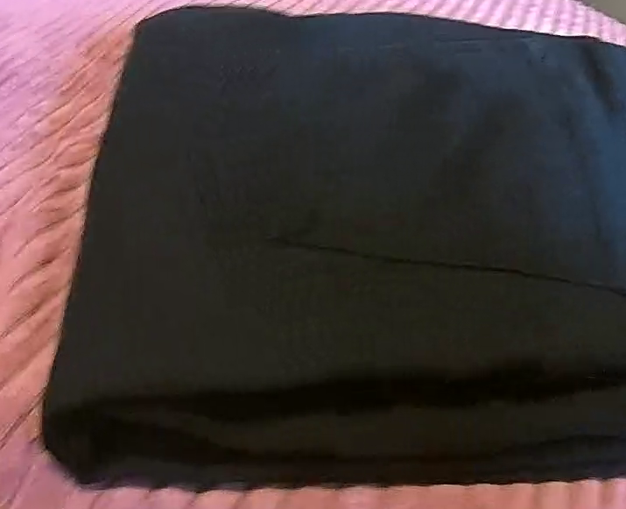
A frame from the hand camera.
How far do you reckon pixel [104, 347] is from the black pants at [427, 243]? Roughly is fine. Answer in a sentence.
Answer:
Going straight from pixel [104, 347] to the black pants at [427, 243] covers 4 inches.
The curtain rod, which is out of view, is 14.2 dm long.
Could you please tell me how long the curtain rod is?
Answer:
The curtain rod is 14.2 dm long.
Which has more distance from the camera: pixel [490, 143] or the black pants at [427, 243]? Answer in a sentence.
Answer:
Between the black pants at [427, 243] and pixel [490, 143], the more distant from the lens is pixel [490, 143].
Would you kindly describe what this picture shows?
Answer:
A folded piece of dark fabric lies on a pink, ribbed cloth surface.
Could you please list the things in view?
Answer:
Folded dark fabric, pink ribbed cover
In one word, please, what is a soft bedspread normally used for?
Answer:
Covering
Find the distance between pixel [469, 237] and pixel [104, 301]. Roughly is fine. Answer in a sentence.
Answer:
Pixel [469, 237] and pixel [104, 301] are 5 inches apart.
